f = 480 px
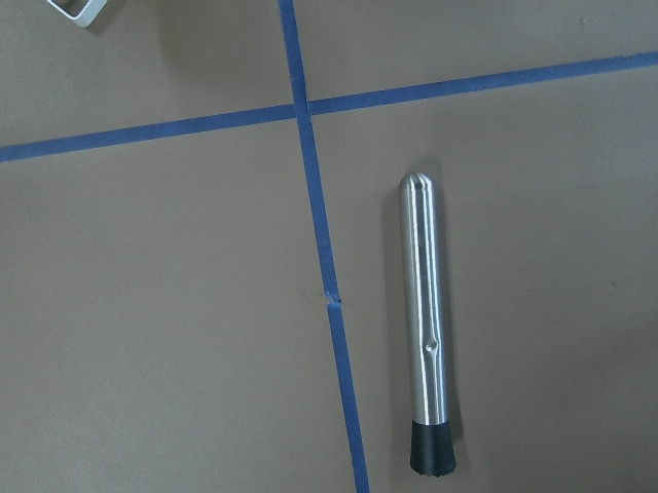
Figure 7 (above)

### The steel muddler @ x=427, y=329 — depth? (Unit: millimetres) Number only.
331

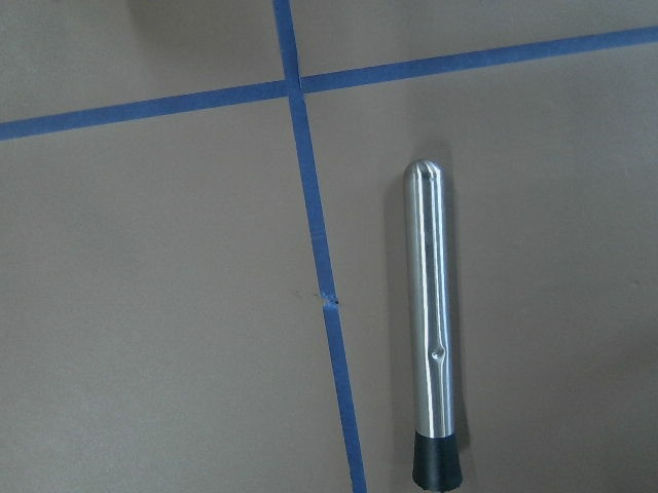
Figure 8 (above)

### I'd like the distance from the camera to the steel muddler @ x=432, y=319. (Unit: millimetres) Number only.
299

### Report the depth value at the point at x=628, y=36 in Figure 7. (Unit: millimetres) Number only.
339

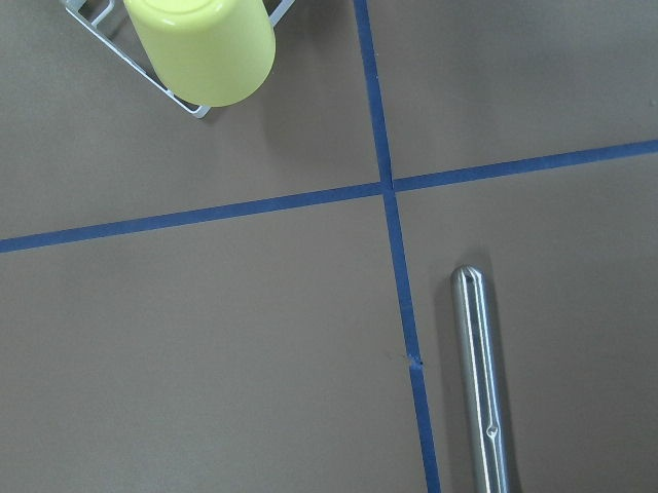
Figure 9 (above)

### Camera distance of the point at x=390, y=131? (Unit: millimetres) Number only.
366

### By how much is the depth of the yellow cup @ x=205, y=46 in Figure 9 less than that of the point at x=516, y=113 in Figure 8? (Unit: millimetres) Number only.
54

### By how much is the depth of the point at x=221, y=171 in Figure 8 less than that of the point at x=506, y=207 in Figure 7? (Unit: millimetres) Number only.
50

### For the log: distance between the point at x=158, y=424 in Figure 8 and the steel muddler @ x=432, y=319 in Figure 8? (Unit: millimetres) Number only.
191

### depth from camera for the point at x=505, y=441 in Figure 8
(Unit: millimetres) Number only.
331

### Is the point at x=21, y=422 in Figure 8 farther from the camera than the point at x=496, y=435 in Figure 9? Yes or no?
No

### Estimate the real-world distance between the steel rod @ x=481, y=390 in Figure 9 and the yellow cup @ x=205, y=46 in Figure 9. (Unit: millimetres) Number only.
298

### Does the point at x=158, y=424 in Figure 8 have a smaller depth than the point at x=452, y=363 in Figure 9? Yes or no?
Yes

